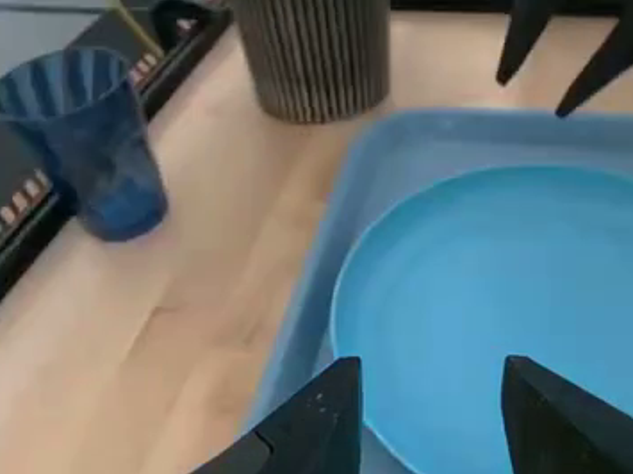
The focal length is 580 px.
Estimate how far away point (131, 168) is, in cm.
39.0
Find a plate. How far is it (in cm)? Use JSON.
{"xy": [551, 264], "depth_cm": 37.5}
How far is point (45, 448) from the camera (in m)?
0.317
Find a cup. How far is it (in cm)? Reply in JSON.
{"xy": [97, 175], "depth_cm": 37.7}
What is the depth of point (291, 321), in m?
0.344
